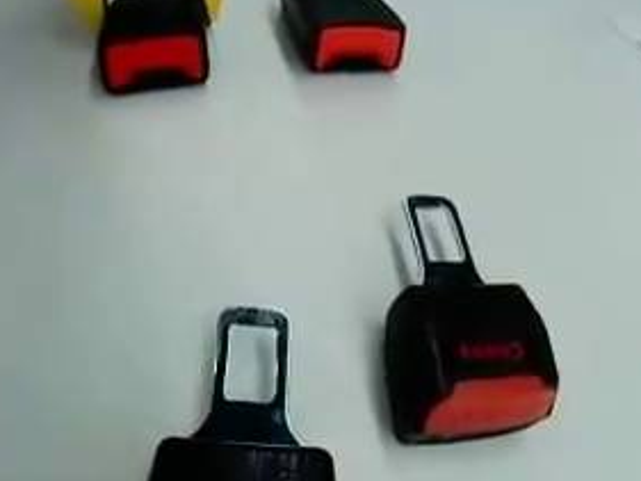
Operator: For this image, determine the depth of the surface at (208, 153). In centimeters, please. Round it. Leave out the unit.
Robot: 20
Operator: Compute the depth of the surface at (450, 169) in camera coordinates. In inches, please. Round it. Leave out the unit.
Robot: 9
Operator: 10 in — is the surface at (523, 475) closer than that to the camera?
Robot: yes
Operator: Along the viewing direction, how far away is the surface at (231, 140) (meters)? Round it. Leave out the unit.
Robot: 0.21
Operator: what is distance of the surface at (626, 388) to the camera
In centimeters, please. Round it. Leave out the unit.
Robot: 17
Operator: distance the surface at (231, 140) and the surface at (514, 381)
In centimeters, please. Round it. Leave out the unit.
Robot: 15
